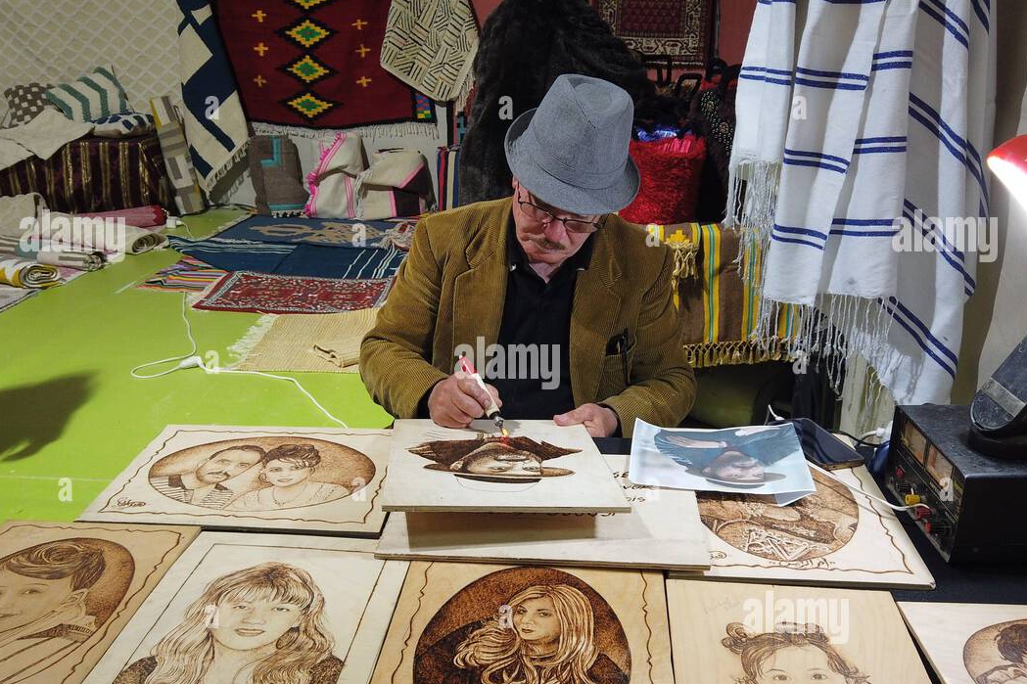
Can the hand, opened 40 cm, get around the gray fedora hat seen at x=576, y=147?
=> Yes.
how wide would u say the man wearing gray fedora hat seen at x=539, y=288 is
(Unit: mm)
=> 548
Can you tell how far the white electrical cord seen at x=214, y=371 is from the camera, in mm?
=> 3031
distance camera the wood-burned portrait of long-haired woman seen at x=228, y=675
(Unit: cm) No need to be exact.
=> 113
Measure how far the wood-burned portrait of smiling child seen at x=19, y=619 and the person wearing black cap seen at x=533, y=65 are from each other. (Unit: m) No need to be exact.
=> 1.93
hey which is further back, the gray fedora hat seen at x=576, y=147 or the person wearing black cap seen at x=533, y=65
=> person wearing black cap
